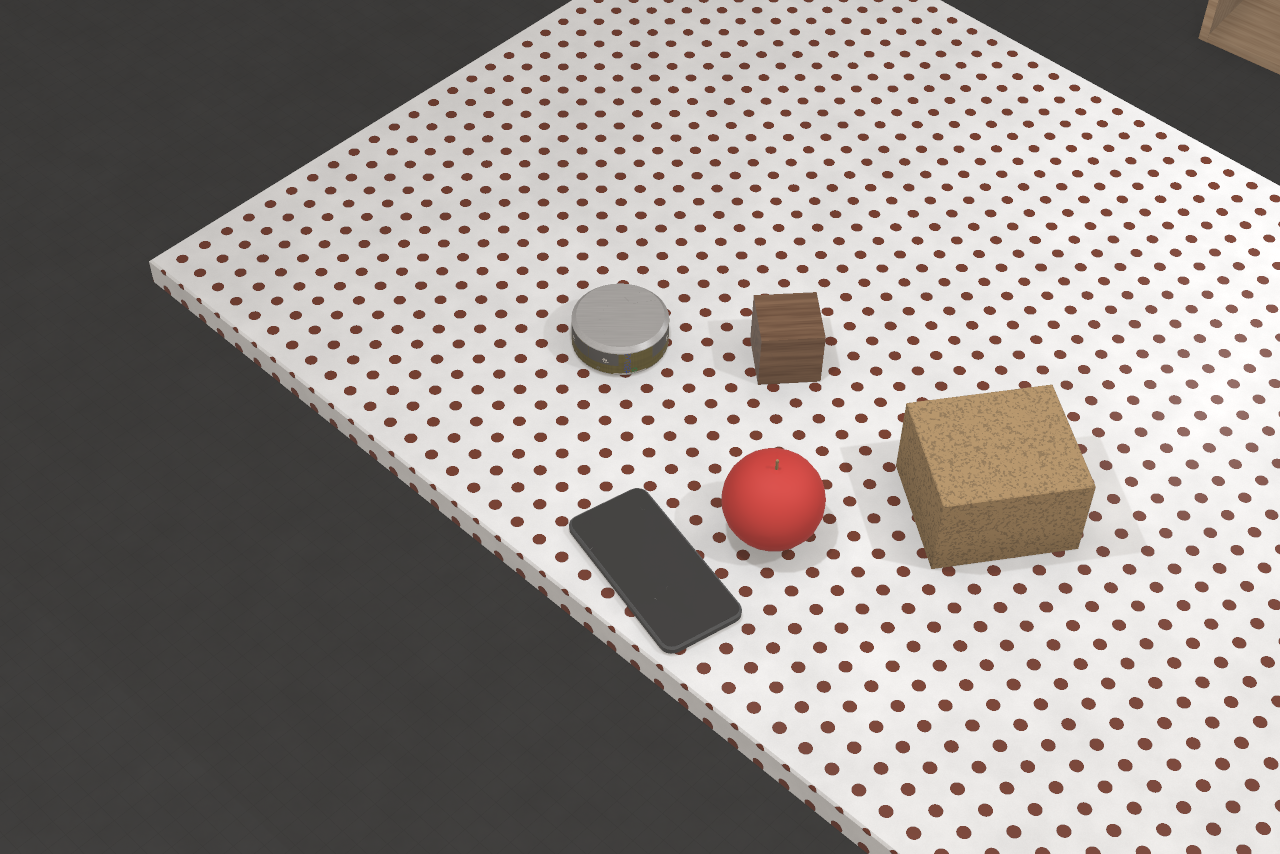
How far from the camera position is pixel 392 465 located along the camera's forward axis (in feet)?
5.638

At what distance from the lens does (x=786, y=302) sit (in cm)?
175.1

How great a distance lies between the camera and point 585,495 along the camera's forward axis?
66.05 inches

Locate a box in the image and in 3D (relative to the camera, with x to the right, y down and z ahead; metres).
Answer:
(993, 476), at (0.276, 0.039, 1.592)

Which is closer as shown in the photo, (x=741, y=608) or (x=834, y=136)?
(x=741, y=608)

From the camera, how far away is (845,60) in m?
2.056

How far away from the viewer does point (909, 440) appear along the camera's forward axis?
1648 mm

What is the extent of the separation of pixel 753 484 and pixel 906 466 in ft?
0.489

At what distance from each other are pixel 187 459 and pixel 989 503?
1.412 m

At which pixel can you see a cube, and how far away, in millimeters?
(787, 338), 1723 millimeters

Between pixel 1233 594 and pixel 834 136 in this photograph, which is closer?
pixel 1233 594

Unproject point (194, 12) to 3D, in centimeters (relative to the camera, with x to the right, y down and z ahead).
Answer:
(-72.6, -67.5, 332.0)

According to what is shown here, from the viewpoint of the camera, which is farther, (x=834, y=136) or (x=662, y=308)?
(x=834, y=136)

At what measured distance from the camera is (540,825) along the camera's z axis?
2338mm

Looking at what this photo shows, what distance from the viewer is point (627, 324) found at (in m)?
1.759

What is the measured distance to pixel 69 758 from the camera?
2.388 metres

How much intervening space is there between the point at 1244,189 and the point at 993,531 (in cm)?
53.9

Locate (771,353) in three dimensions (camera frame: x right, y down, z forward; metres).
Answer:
(0.112, -0.062, 1.733)

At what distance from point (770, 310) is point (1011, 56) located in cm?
49.8
